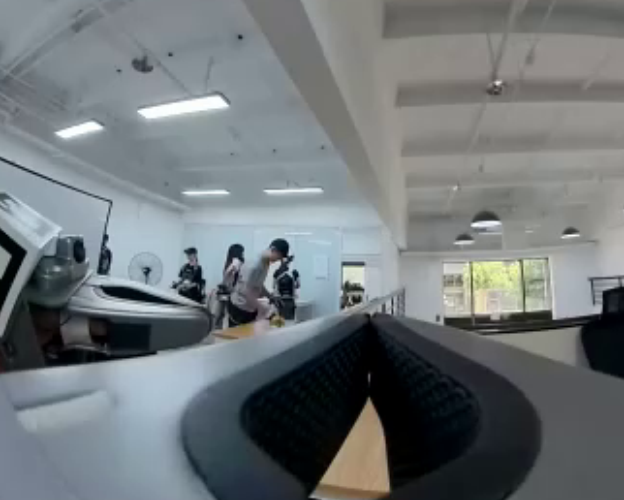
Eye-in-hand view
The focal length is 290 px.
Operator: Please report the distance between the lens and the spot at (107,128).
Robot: Maybe 5.19 meters.
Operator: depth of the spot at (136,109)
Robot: Depth: 4.44 meters.
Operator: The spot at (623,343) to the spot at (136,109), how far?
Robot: About 6.32 meters apart.
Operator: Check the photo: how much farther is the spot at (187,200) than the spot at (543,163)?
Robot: It's 2.34 meters farther away.
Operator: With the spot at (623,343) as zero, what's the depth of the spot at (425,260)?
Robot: About 5.33 meters further away.
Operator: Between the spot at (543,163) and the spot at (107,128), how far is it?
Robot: Around 8.99 meters, point to point.
